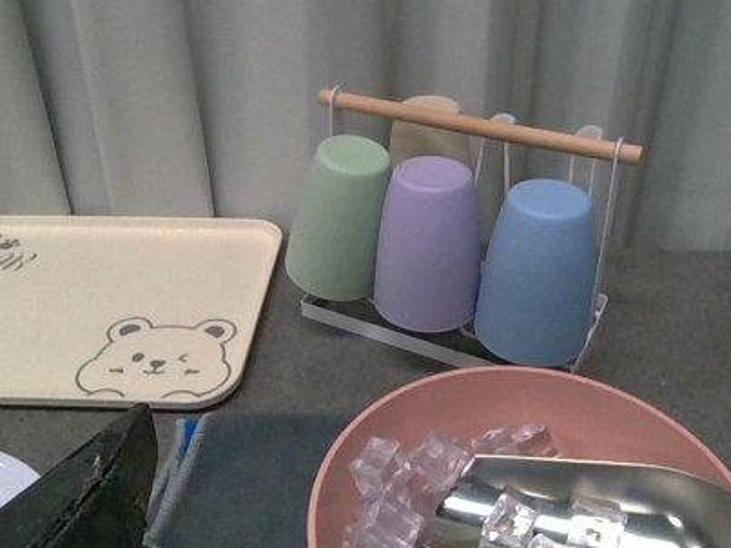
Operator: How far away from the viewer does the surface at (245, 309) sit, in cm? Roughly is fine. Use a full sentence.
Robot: The distance from the camera to the surface at (245, 309) is 63 cm.
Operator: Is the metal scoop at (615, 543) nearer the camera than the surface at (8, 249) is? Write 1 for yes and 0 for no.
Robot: 1
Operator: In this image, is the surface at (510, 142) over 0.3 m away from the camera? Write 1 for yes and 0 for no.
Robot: 1
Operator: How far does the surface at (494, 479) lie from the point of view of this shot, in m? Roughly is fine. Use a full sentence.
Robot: The distance between the lens and the surface at (494, 479) is 0.35 m.
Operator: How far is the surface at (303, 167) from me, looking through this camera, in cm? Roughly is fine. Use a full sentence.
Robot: Seen from the camera, the surface at (303, 167) lies at a depth of 70 cm.
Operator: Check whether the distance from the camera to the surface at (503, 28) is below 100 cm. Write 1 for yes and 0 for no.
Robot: 1
